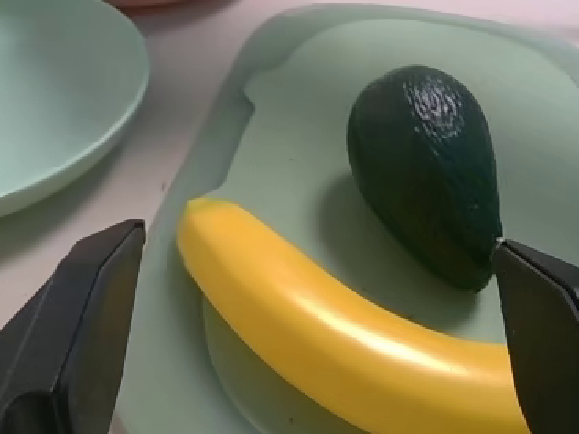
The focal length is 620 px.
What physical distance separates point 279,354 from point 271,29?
0.245 m

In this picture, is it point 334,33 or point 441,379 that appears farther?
point 334,33

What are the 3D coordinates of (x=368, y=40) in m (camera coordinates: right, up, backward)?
(0.048, 0.108, -0.379)

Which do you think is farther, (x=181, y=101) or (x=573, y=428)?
(x=181, y=101)

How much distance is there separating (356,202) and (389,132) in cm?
4.7

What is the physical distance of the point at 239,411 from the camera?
0.203 metres

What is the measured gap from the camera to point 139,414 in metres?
0.201

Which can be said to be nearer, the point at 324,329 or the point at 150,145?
the point at 324,329

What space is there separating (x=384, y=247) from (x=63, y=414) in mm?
192

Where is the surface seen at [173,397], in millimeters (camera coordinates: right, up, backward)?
(-39, -60, -206)

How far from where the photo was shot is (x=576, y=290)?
99 mm

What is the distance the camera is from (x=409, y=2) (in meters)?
0.422

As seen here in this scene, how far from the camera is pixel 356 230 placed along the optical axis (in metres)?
0.265

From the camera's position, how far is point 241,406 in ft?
0.669

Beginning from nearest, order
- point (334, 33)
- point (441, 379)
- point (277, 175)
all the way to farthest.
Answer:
1. point (441, 379)
2. point (277, 175)
3. point (334, 33)

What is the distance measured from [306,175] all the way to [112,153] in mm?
93

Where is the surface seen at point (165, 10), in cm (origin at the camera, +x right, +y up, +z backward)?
(-8.0, 13.3, -39.5)

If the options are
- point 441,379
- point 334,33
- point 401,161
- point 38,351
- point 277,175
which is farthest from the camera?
point 334,33

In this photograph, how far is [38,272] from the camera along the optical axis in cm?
24.0

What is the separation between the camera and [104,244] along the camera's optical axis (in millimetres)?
108

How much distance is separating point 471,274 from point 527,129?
126mm

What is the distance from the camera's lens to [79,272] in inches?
3.88

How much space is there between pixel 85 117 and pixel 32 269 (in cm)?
9.4
